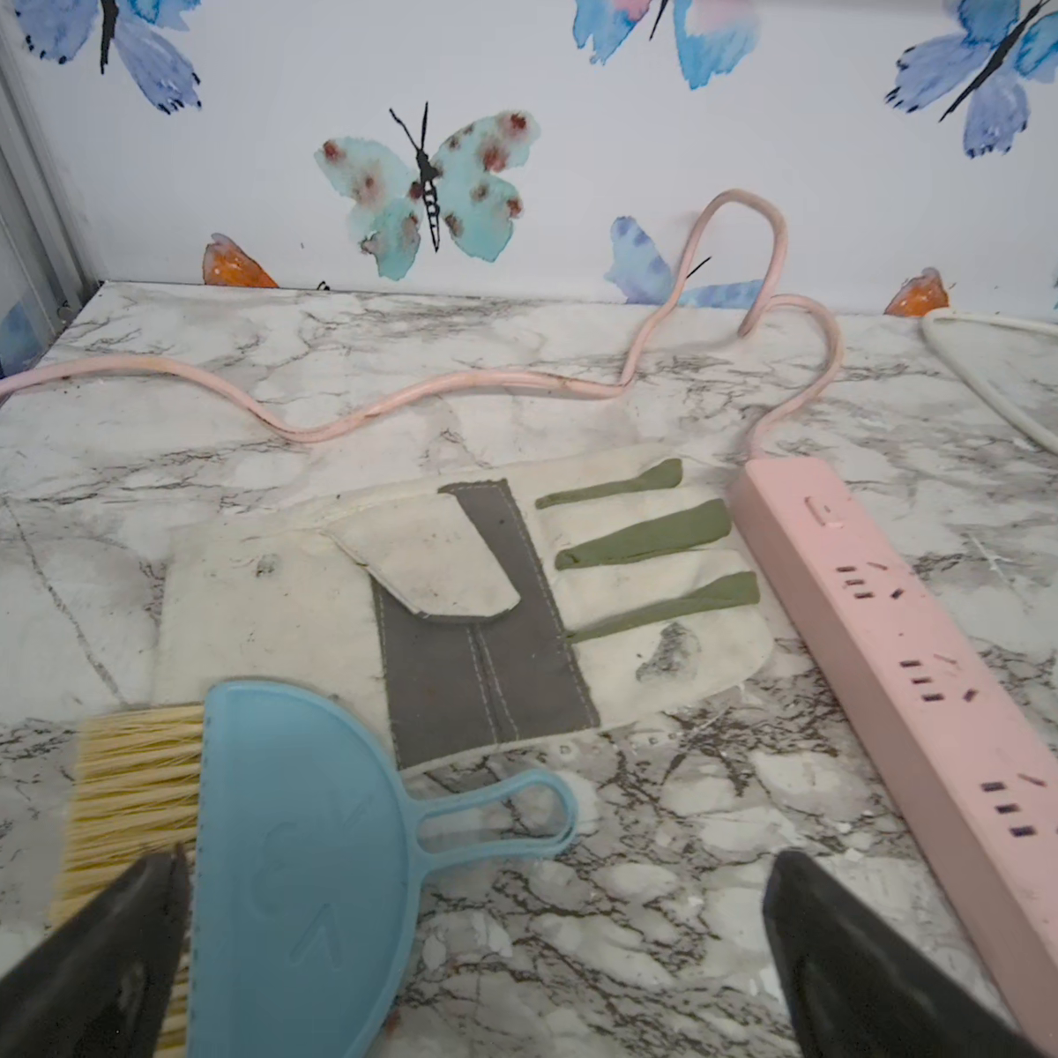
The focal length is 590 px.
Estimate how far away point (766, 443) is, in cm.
34.0
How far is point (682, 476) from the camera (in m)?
0.307
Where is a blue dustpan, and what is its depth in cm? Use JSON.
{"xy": [304, 870], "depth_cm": 17.9}
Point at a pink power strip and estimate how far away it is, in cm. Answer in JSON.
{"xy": [964, 732], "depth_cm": 19.6}
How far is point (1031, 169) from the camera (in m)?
0.414
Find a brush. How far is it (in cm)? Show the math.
Location: (128, 796)
Endpoints: (70, 806), (195, 827)
Apparent size = √((195 - 70)² + (827 - 806)²) = 127 px
True size ≈ 3.9 cm
Depth = focal length · true size / apparent size = 590 · 3.9 / 127 = 18.1 cm
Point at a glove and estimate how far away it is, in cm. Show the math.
Location: (458, 606)
Endpoints: (156, 678), (745, 558)
Apparent size = √((745 - 156)² + (678 - 558)²) = 601 px
True size ≈ 24.4 cm
Depth = focal length · true size / apparent size = 590 · 24.4 / 601 = 24.0 cm
